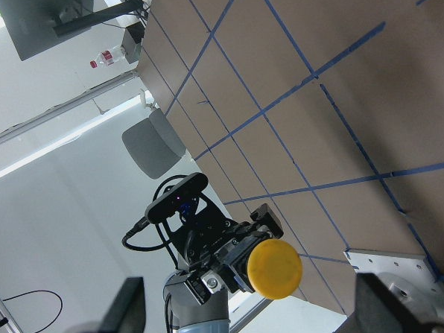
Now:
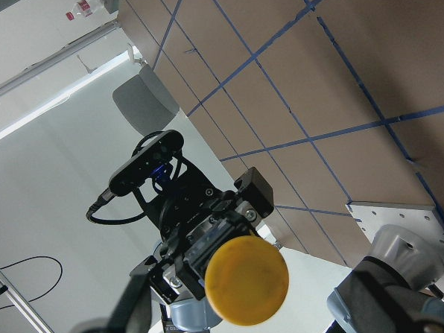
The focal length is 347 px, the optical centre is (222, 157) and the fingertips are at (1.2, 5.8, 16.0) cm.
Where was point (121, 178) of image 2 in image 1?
[156, 209]
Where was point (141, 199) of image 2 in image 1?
[168, 229]
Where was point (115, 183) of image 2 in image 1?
[152, 213]
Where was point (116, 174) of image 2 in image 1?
[153, 206]
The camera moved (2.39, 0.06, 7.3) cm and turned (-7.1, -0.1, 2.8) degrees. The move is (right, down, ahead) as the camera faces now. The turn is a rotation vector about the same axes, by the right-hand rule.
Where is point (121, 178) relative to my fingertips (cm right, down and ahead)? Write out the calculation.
In image 1: (156, 209)
Lens distortion: small
Without the rotation = (156, 209) rotated by (7.1, 0.1, -2.8) degrees = (159, 169)
Shift in x = 159 - 121 = 38 px
Pixels from centre = 159 - 222 = -63 px
Depth = (focal length * move right - pixels from centre * move ahead) / shift = (347 * 2.39 - (-63) * 7.3) / 38 = (829.33 - (-459.9)) / 38 = 1289.23 / 38 = 33.9 cm
Right of the camera = (x - centre x) * depth / focal length = (121 - 222) * 33.9 / 347 = -9.9 cm
Down from the camera = (y - centre y) * depth / focal length = (178 - 157) * 33.9 / 347 = 2.1 cm
From the fingertips = (right, down, depth) - fingertips = (-9.9, 2.1, 33.9) - (1.2, 5.8, 16.0) = (-11.1, -3.7, 17.9) cm
Between the fingers? no
